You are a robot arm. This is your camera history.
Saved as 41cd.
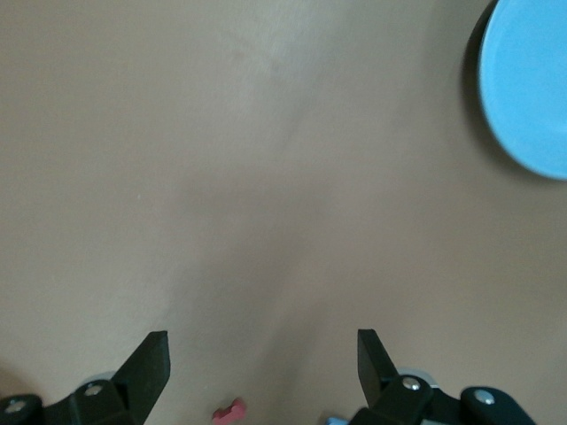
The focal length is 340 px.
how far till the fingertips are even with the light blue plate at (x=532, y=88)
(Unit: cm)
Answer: 15.8
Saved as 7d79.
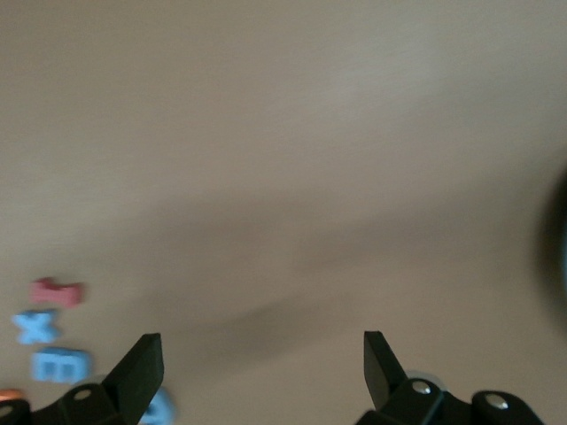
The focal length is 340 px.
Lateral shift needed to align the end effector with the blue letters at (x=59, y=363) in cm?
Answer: left by 16.0
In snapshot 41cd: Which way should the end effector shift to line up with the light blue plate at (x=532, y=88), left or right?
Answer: right
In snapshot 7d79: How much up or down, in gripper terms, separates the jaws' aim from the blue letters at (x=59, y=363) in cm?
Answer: down by 6.5
